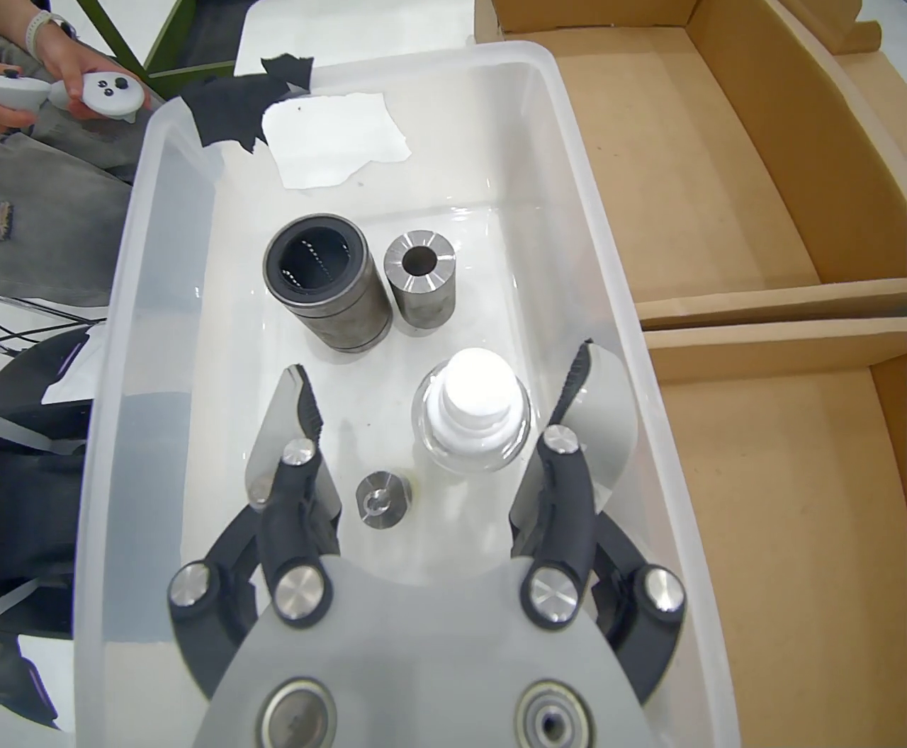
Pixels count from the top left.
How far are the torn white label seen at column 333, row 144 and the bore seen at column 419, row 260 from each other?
approximately 3.3 inches
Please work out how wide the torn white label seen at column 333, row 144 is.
approximately 1.8 inches
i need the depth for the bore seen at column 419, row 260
approximately 7.2 inches
